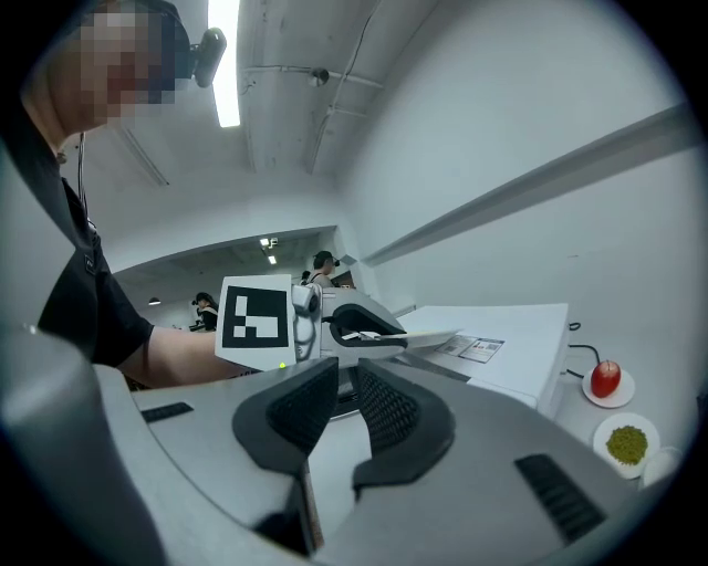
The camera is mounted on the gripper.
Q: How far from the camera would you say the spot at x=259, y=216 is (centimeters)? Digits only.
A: 223
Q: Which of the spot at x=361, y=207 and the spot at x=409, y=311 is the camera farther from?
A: spot at x=361, y=207
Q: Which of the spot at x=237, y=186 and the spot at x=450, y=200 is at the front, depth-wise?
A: spot at x=450, y=200
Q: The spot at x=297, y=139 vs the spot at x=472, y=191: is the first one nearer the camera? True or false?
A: False.
